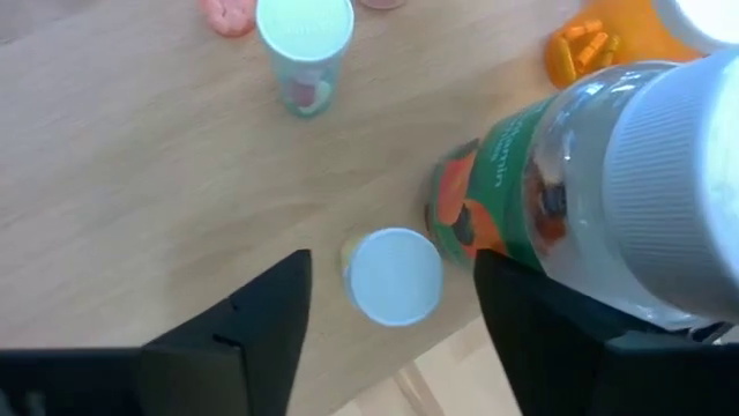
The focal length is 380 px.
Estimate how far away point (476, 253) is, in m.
0.110
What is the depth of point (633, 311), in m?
0.078
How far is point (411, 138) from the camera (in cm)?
17.3
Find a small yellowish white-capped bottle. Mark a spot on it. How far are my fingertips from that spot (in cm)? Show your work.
Where the fingertips would meet: at (403, 270), depth: about 10.9 cm
Small yellowish white-capped bottle: at (394, 275), depth: about 10.6 cm
Ahead = object depth - fingertip depth = 10.6 - 10.9 = -0.3 cm
Right of the fingertips: about -0.3 cm
Down from the fingertips: about 0.1 cm
Total distance = sqrt(ahead^2 + right^2 + down^2) = sqrt((-0.3)^2 + (-0.3)^2 + 0.1^2) = 0.4 cm
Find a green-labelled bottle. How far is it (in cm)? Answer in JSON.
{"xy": [543, 190], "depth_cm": 8.3}
